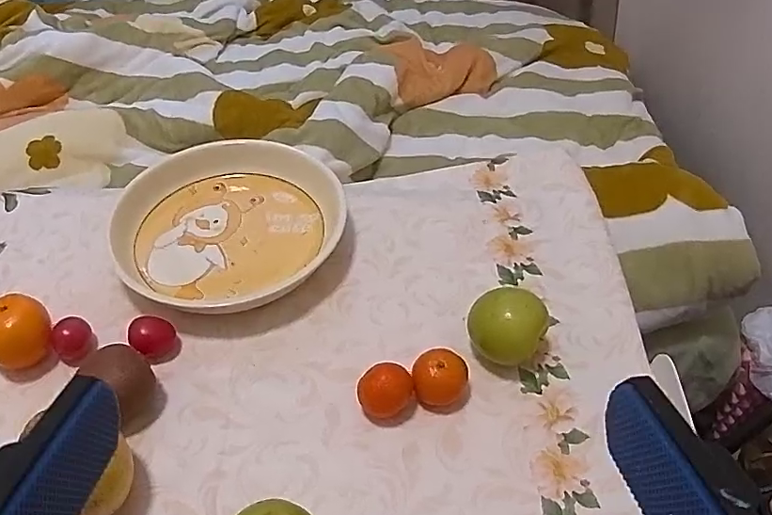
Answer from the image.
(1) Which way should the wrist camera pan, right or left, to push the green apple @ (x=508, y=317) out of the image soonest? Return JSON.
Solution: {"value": "left"}
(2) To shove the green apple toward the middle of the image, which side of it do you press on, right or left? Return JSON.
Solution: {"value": "right"}
